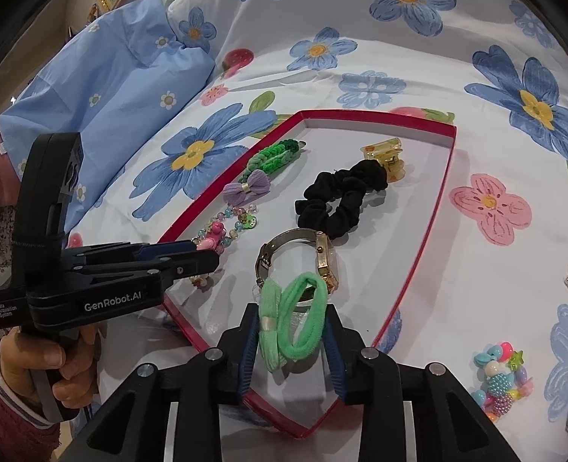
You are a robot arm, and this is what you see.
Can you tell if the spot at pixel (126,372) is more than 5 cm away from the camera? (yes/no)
Yes.

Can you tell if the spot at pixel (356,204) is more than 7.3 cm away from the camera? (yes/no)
Yes.

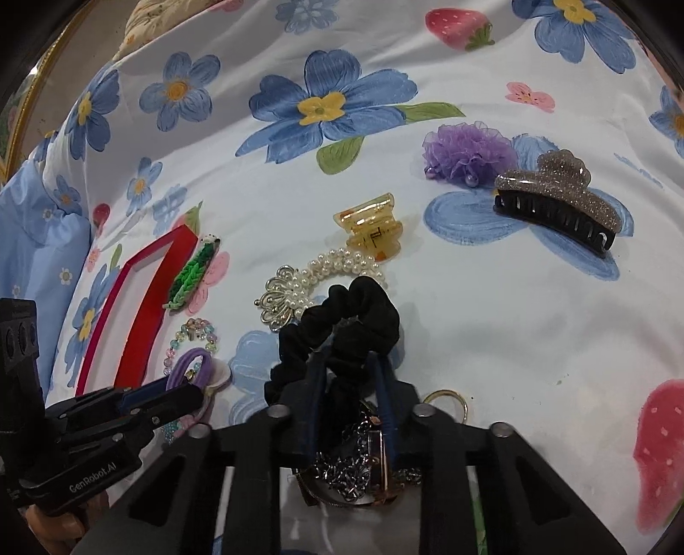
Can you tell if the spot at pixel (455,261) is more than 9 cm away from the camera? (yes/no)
Yes.

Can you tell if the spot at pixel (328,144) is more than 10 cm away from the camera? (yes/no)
Yes.

